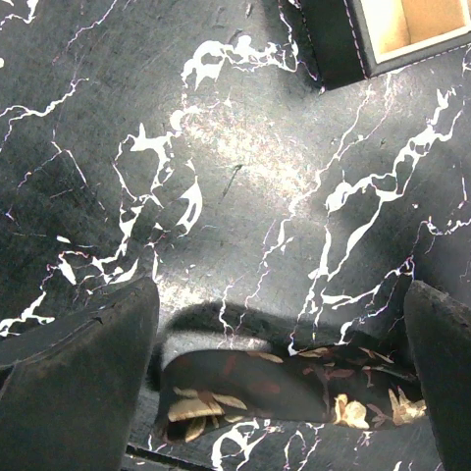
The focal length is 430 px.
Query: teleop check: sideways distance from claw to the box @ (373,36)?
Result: Right 4.3 centimetres.
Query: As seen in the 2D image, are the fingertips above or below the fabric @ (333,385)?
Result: Above.
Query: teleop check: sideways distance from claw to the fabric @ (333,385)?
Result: Right 3.0 centimetres.
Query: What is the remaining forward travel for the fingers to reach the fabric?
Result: 1.4 centimetres.
